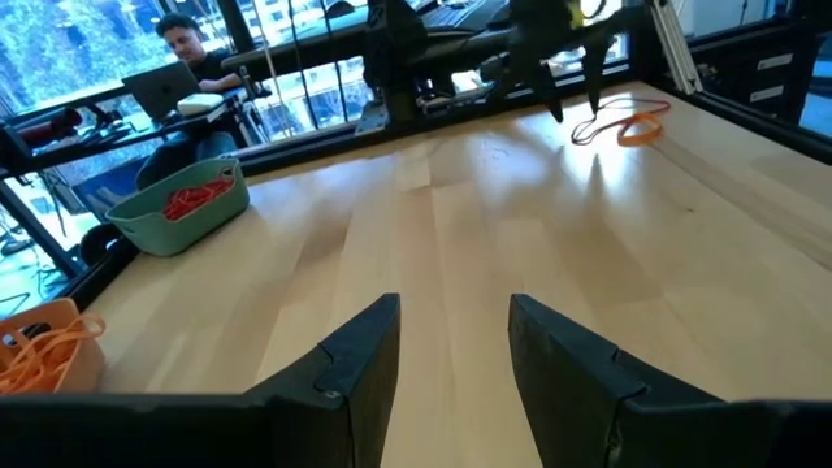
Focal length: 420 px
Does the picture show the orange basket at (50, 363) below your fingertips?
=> Yes.
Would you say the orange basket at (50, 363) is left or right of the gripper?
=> Left, I think.
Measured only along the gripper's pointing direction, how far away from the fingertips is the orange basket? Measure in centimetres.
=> About 15.8 cm, forward only.
